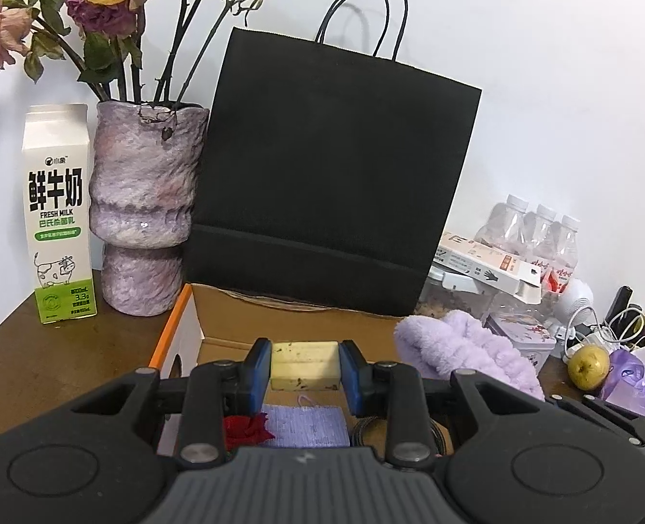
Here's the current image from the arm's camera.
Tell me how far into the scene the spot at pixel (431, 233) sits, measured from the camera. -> About 359 mm from the camera.
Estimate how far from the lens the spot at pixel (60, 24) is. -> Maybe 234 mm.
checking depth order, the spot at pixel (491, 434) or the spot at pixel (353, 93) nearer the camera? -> I'd say the spot at pixel (491, 434).
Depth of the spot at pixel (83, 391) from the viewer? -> It's roughly 259 mm from the lens.
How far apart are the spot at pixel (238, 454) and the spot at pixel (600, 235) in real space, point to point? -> It comes to 704 mm.
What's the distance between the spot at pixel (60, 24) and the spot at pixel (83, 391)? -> The distance is about 368 mm.
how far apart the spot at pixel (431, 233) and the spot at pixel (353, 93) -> Looks like 159 mm.
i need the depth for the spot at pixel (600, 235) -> It's about 516 mm away.
